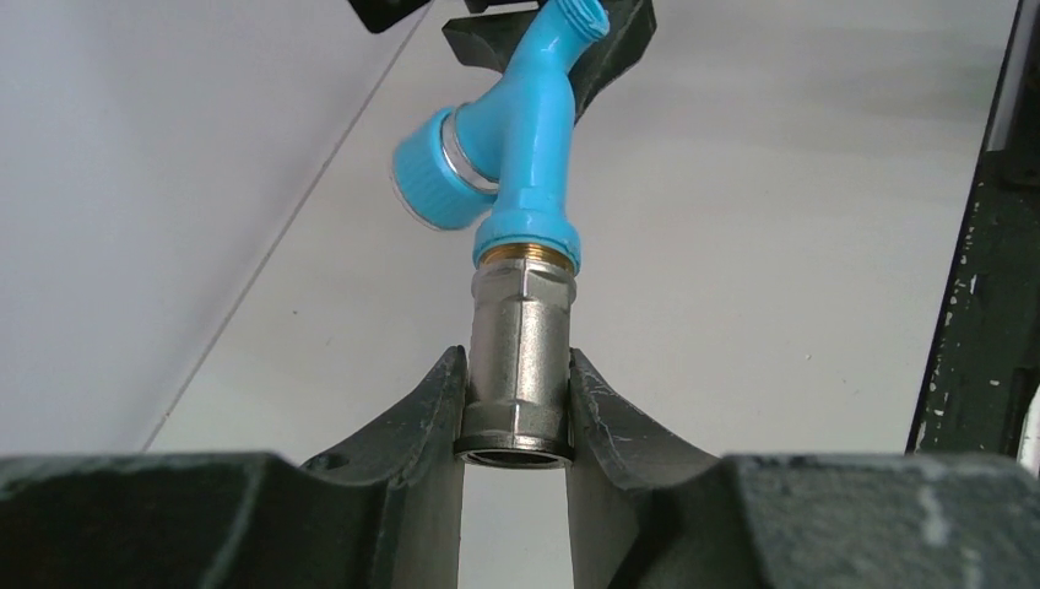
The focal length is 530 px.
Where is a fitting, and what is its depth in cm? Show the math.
Pixel: (521, 356)
Opposite edges: (469, 360), (570, 364)
Size in the image = sqrt((570 - 469)^2 + (364 - 360)^2) = 101 px
Real size ≈ 2.4 cm
Depth = focal length * real size / size in the image = 530 * 2.4 / 101 = 12.6 cm
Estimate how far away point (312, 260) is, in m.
0.661
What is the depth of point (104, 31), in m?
0.528
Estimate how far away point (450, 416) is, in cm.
10.4
